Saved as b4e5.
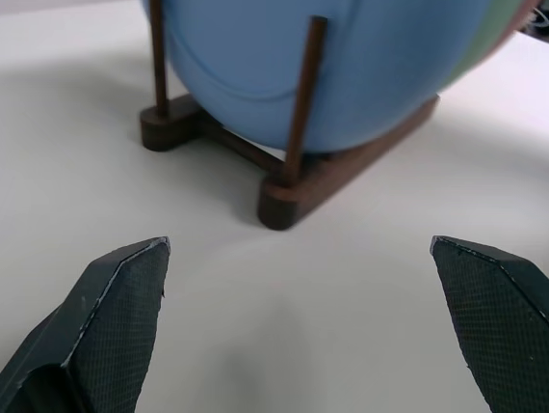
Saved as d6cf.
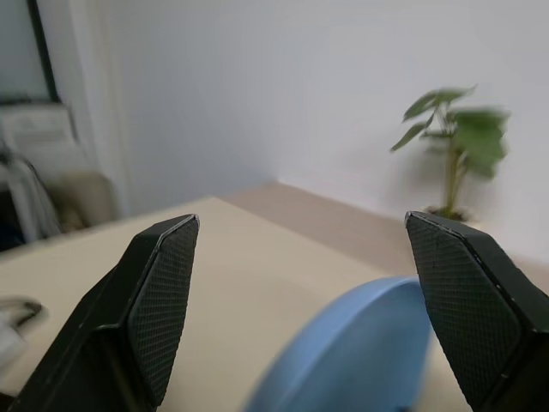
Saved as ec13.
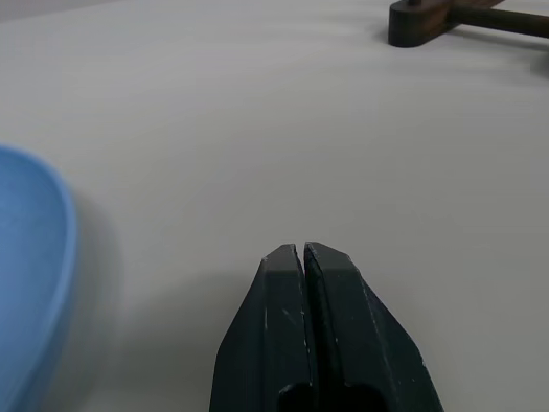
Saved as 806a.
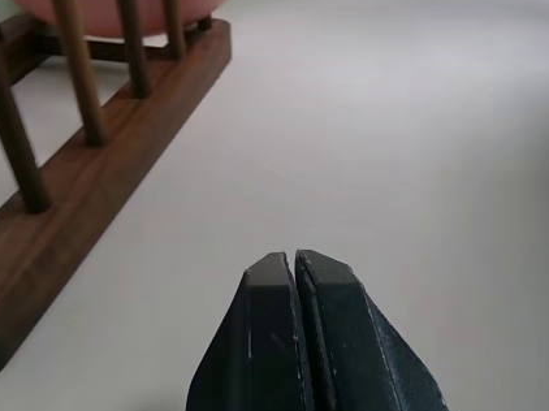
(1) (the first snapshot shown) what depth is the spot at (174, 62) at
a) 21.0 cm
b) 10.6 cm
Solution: a
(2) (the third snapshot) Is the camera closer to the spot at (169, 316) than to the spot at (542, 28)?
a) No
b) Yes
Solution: b
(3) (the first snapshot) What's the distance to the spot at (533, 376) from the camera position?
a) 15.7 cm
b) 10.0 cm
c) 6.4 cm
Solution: c
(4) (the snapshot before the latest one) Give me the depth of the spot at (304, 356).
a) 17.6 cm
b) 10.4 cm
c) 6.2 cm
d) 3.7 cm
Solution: c
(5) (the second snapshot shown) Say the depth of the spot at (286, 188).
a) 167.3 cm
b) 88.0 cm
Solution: b
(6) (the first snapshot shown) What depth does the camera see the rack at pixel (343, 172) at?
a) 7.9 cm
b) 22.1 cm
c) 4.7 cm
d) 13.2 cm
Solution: b
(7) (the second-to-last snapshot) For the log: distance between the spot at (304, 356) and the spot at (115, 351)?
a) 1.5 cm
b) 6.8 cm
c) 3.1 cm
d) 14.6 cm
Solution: b
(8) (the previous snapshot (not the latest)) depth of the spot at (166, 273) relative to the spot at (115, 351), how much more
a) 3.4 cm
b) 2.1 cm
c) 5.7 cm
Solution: b
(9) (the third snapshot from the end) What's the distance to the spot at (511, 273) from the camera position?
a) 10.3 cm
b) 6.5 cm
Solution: b
